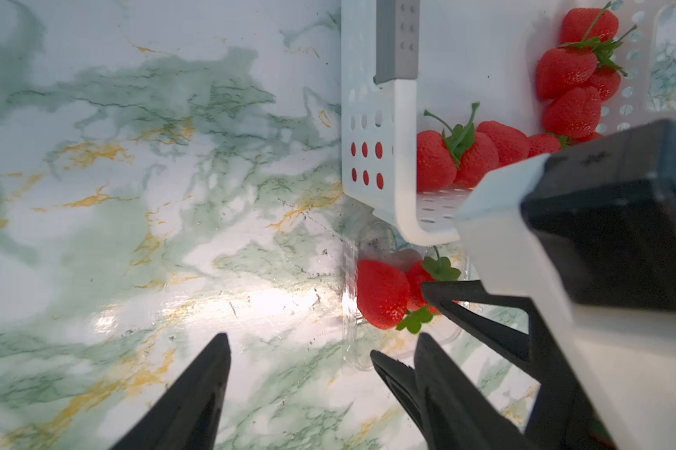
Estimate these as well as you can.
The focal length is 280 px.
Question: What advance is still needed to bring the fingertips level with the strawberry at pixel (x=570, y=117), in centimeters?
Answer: 18.2 centimetres

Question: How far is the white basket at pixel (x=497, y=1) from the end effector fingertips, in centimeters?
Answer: 27.9 centimetres

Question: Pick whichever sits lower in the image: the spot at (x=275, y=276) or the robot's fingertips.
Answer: the robot's fingertips

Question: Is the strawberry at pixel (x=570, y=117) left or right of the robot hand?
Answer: right

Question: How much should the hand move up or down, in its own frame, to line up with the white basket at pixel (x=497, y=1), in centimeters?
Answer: up 11.3 centimetres

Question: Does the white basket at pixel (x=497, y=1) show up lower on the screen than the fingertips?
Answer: no

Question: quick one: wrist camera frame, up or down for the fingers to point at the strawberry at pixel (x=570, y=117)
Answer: up

